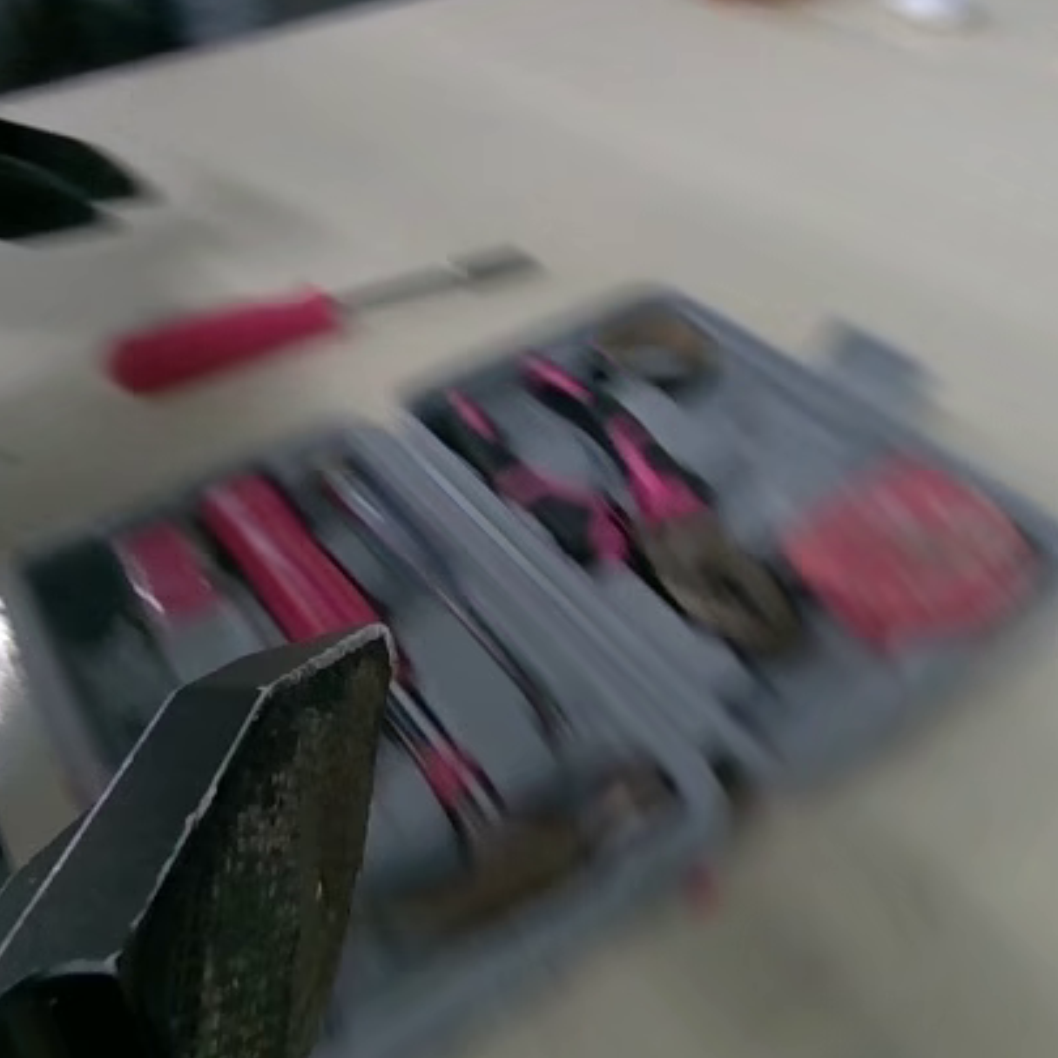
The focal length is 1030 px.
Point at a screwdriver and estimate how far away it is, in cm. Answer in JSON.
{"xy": [184, 348], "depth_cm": 38.6}
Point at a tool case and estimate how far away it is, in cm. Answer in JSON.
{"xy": [777, 432], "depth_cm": 33.2}
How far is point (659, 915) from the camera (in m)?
0.220
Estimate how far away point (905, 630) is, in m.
0.252
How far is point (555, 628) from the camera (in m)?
0.264
